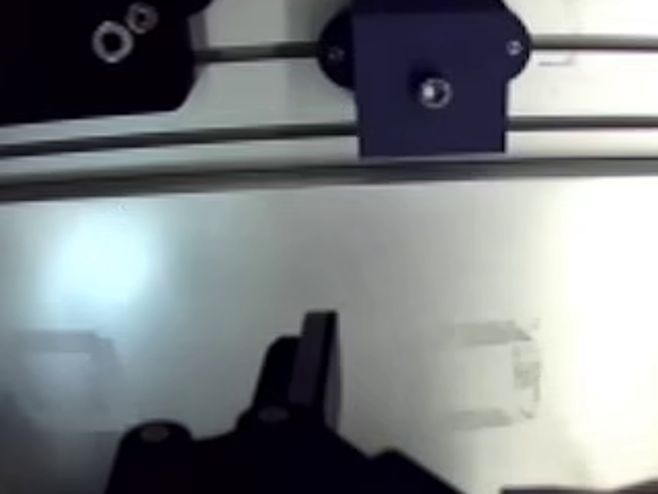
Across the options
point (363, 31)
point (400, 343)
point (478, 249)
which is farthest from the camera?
point (400, 343)

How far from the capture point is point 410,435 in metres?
0.575

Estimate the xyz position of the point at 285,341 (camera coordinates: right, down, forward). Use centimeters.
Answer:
(-0.9, 1.9, 16.2)

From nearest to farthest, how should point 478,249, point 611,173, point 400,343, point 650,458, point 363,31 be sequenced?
point 363,31
point 611,173
point 478,249
point 400,343
point 650,458

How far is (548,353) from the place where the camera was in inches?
20.92

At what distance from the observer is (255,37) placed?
1.422 ft

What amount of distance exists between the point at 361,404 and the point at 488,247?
0.512ft

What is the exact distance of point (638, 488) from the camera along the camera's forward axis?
0.607 meters

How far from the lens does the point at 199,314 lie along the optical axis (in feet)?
1.720

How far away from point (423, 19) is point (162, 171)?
20.3 centimetres

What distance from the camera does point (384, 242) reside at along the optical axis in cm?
49.0

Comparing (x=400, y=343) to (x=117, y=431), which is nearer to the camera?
(x=400, y=343)

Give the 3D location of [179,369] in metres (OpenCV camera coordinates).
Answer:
(-0.107, 0.087, 0.550)

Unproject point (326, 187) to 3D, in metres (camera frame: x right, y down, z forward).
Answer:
(-0.001, -0.035, 0.470)

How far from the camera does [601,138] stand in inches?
17.97

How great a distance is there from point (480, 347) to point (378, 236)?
11.3cm

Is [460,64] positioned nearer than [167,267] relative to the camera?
Yes

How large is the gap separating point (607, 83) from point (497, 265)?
0.446ft

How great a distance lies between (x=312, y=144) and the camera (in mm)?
468

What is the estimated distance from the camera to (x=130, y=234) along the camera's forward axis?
19.37 inches

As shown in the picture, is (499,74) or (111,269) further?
(111,269)

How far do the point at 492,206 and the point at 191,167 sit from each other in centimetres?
18.6

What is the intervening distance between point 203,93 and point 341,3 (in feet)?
0.317
